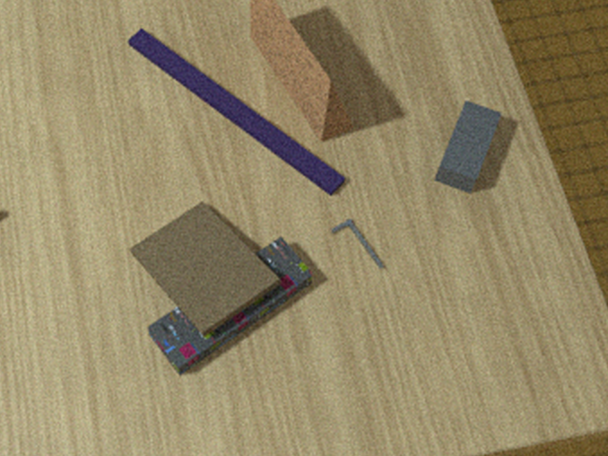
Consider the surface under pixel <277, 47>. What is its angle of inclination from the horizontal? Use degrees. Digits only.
90

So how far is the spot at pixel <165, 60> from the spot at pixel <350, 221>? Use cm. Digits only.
23.9

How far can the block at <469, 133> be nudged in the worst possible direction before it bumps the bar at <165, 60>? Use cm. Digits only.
8.1

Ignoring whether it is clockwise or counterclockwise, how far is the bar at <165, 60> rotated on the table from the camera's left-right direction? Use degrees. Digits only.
40

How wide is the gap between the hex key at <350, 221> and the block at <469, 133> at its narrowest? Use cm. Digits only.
8.8

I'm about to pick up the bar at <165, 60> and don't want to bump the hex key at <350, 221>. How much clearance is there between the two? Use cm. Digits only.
2.8

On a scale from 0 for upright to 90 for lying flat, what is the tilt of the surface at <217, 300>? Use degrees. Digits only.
75

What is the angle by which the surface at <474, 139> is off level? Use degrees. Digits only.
0

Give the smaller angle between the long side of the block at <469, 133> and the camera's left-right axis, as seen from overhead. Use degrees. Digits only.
68

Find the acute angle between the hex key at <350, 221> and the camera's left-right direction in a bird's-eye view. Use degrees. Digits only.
57

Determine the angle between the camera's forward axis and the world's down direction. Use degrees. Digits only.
27

